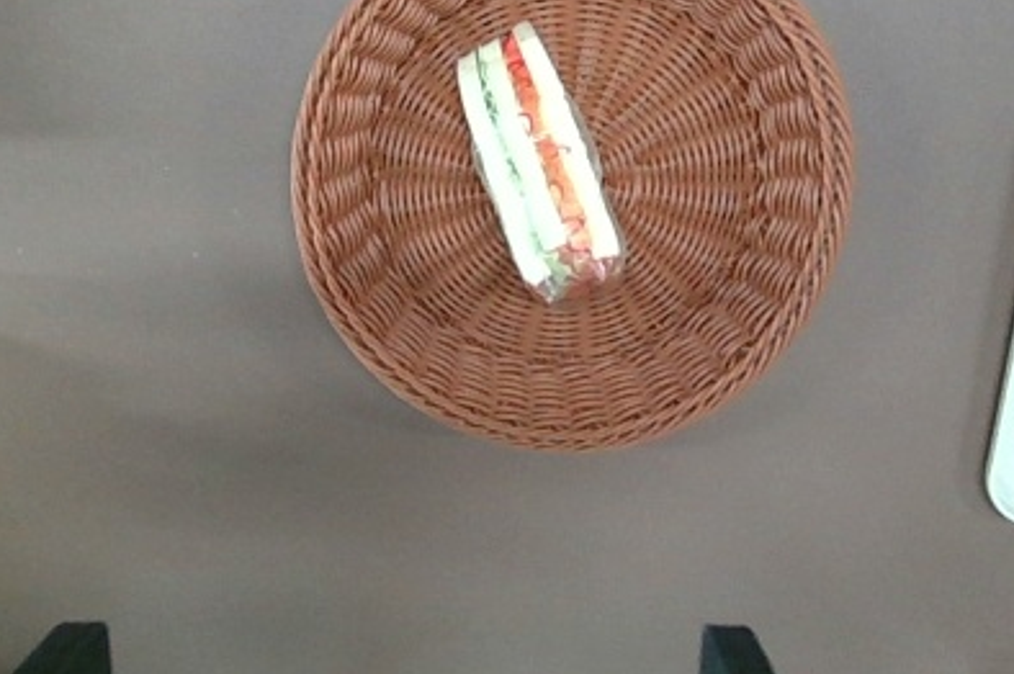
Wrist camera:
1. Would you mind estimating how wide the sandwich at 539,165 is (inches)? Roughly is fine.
Something like 2 inches.
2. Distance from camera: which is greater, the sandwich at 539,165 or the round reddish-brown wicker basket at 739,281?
It would be the round reddish-brown wicker basket.
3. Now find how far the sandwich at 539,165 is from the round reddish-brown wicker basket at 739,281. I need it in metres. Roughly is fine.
About 0.16 metres.
